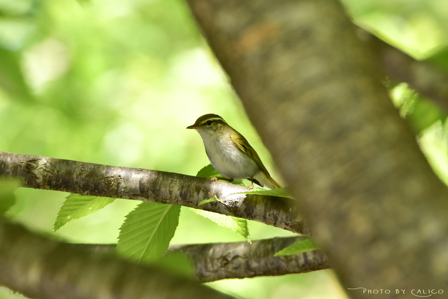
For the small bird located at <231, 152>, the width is 3.9cm.
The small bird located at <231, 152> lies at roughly 41.2cm from the camera.
